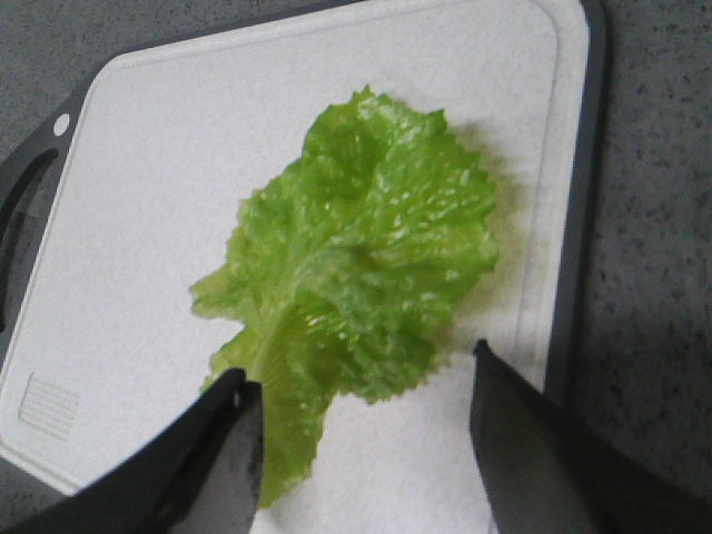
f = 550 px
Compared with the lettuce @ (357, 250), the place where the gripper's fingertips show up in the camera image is lower.
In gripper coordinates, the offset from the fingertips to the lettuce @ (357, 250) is 0 cm to the left, 1 cm up and 7 cm forward.
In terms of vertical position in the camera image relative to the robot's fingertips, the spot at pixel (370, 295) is further up.
